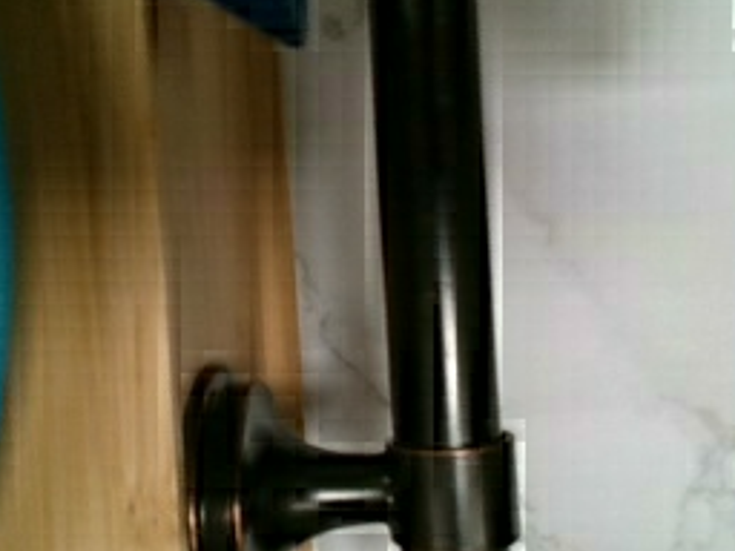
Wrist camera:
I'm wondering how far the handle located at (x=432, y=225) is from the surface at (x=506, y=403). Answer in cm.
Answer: 10.5 centimeters
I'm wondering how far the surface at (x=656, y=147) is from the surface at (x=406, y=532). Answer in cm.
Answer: 13.8 centimeters
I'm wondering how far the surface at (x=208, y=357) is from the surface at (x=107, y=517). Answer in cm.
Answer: 4.8 centimeters
